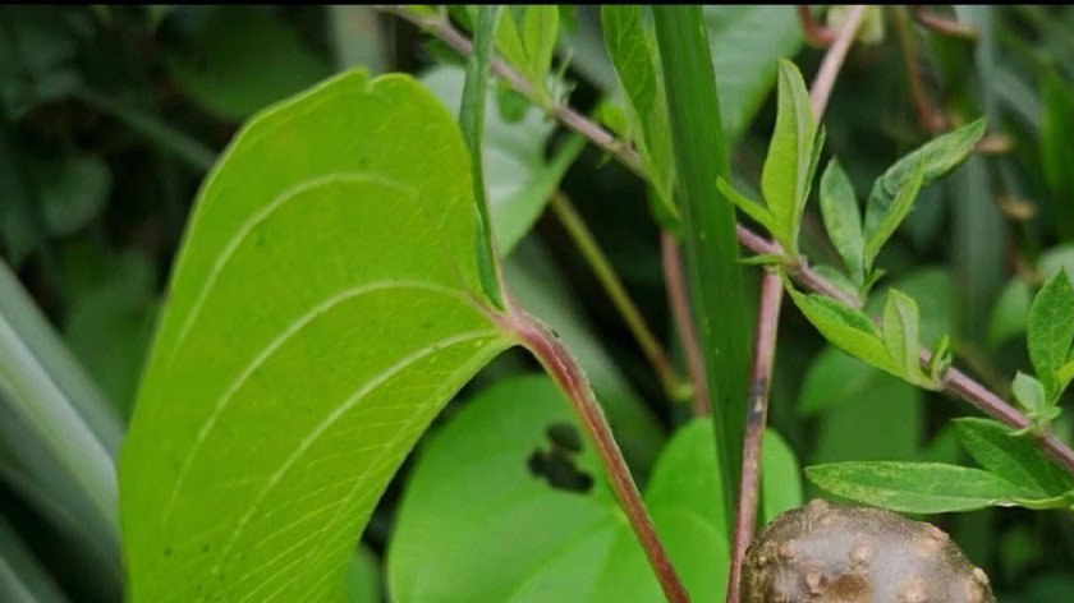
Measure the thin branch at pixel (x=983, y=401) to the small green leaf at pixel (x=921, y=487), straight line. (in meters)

0.014 meters

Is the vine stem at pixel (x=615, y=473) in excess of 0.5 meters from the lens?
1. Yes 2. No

2

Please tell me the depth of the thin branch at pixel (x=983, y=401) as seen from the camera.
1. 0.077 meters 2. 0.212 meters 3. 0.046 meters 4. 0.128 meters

2

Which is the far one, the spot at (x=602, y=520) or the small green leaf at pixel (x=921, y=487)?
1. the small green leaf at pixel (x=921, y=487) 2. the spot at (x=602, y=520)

2

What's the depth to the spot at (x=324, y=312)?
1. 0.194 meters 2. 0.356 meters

1

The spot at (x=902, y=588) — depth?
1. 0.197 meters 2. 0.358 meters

1

